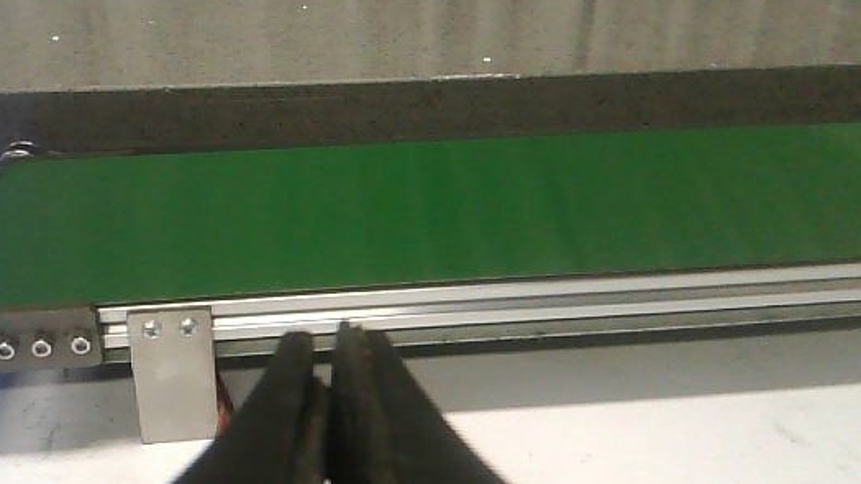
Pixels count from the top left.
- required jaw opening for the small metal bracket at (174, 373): 0.03 m
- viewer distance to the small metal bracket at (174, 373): 0.34 m
